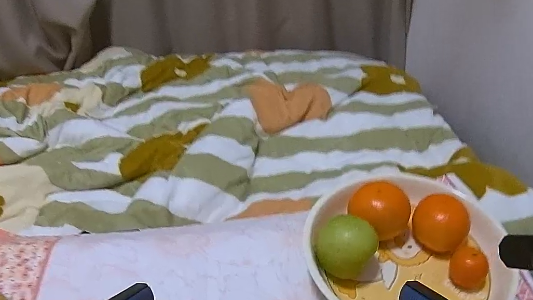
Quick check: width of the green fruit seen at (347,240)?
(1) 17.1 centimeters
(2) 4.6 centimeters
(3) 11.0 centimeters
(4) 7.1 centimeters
(2) 4.6 centimeters

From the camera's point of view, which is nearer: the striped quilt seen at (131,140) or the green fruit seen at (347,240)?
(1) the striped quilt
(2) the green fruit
(2) the green fruit

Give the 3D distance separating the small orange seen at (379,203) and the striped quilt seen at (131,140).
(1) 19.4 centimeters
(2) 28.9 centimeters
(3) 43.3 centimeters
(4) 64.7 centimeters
(4) 64.7 centimeters

